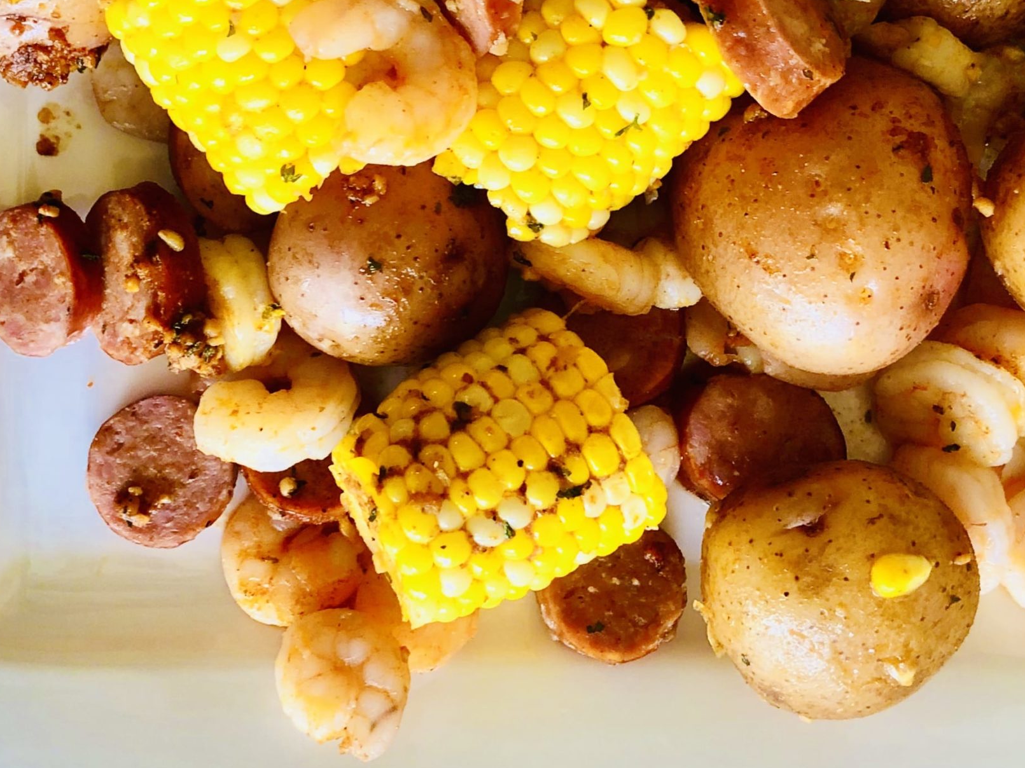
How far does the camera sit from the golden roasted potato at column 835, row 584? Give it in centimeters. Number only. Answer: 32.1
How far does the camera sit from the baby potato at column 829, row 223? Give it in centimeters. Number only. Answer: 31.7
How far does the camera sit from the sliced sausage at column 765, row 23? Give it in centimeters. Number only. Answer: 30.5
